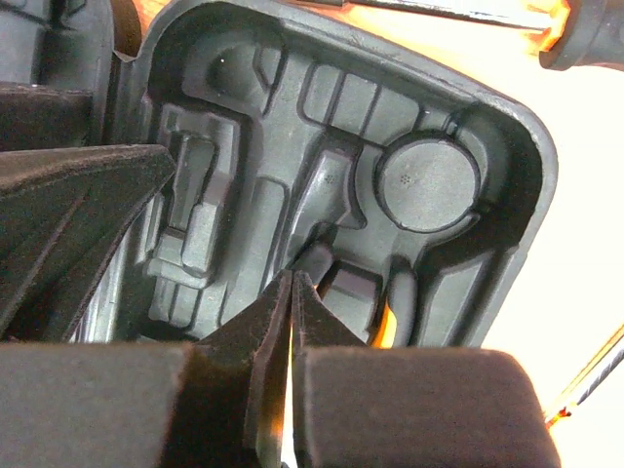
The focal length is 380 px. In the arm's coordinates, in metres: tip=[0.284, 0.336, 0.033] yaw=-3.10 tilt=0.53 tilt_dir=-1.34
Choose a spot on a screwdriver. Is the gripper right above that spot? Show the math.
Screwdriver: pixel (575, 31)
Spot straight below the gripper: (298, 262)
Error right in the image ≈ 0.092 m
Error up in the image ≈ 0.089 m
Image right, in the arm's axes = (cos(yaw), sin(yaw)) = (cos(-3.10), sin(-3.10)) = (-0.999, -0.042)
Image up, in the arm's axes = (-sin(yaw), cos(yaw)) = (0.042, -0.999)
Move = error right × image right + error up × image up = 0.092 × (-0.999, -0.042) + 0.089 × (0.042, -0.999) = (-0.088, -0.093) m
Goal = tip + move = (0.284, 0.336) + (-0.088, -0.093) = (0.196, 0.243) m
Distance to move = √((-0.088)² + (-0.093)²) = 0.128 m
Lined up (within 0.02 m)? 0.128 ≥ 0.02, so no
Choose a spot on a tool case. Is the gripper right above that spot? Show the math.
Tool case: pixel (341, 158)
Spot straight below the gripper: (298, 262)
Error right in the image ≈ 0.017 m
Error up in the image ≈ 0.047 m
Image right, in the arm's axes = (cos(yaw), sin(yaw)) = (cos(-3.10), sin(-3.10)) = (-0.999, -0.042)
Image up, in the arm's axes = (-sin(yaw), cos(yaw)) = (0.042, -0.999)
Move = error right × image right + error up × image up = 0.017 × (-0.999, -0.042) + 0.047 × (0.042, -0.999) = (-0.015, -0.048) m
Goal = tip + move = (0.284, 0.336) + (-0.015, -0.048) = (0.269, 0.288) m
Distance to move = √((-0.015)² + (-0.048)²) = 0.050 m
Lined up (within 0.02 m)? 0.050 ≥ 0.02, so no
